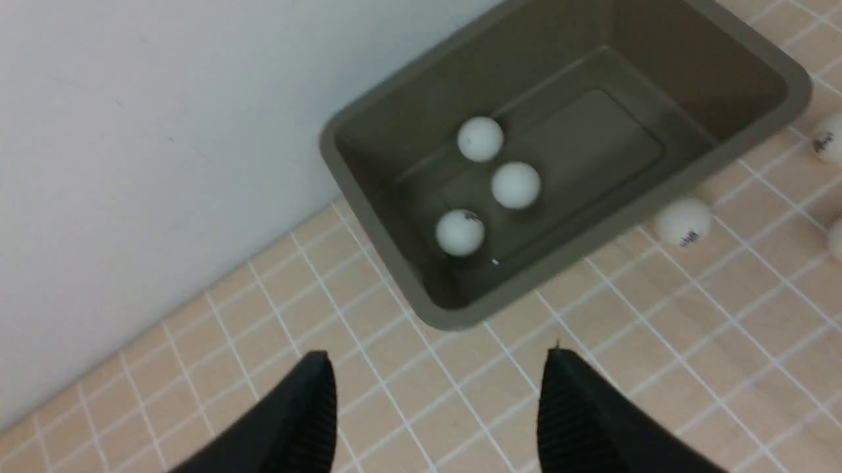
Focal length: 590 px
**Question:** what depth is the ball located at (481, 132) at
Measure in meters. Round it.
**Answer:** Estimated at 0.51 m.

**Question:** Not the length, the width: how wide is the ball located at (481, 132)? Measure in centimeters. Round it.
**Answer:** Best guess: 4 cm.

